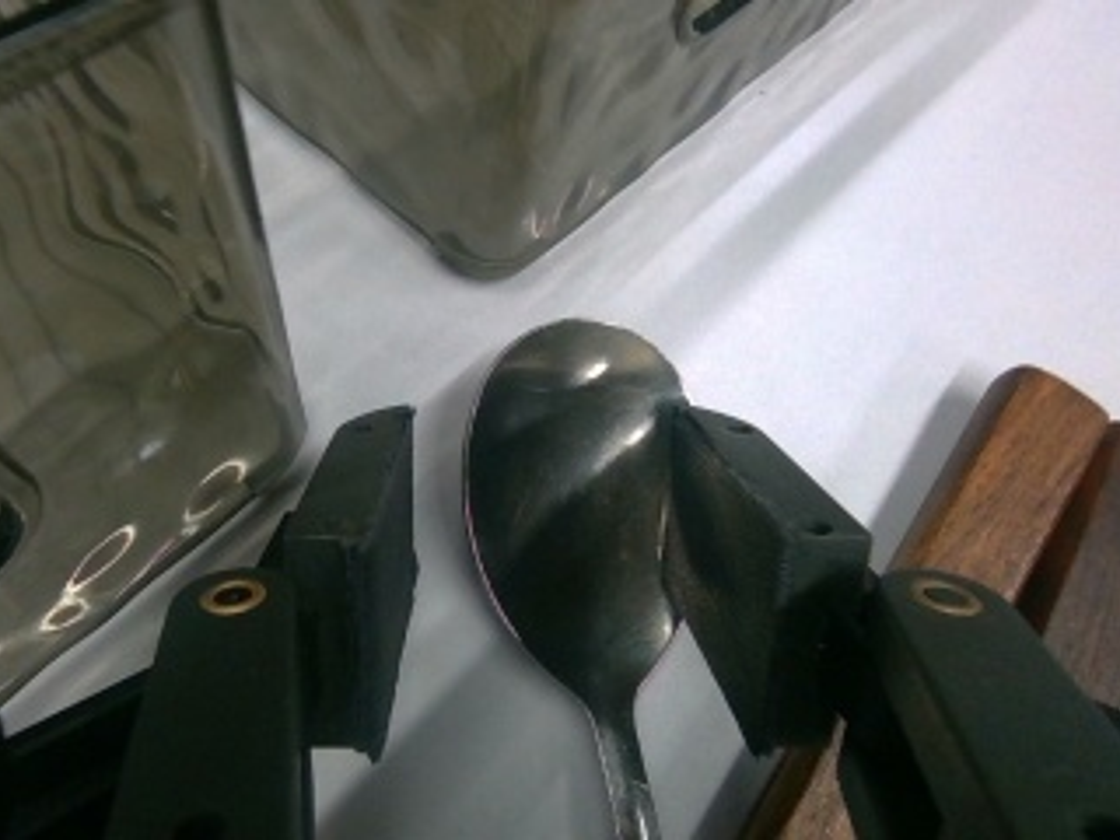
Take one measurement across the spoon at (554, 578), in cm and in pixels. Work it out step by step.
Physical span ≈ 2.3 cm
Endpoints: (485, 575), (660, 583)
Span in pixels = √((660 − 485)² + (583 − 575)²) = 175 px
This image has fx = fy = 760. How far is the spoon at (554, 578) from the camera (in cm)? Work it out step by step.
Distance from the camera = focal length × physical span / span in pixels = 760 × 2.3 / 175 = 10.0 cm
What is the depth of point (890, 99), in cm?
16.1
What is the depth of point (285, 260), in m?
0.130
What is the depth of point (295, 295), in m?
0.127
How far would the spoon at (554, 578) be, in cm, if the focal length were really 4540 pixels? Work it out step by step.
Distance from the camera = focal length × physical span / span in pixels = 4540 × 2.3 / 175 = 59.7 cm
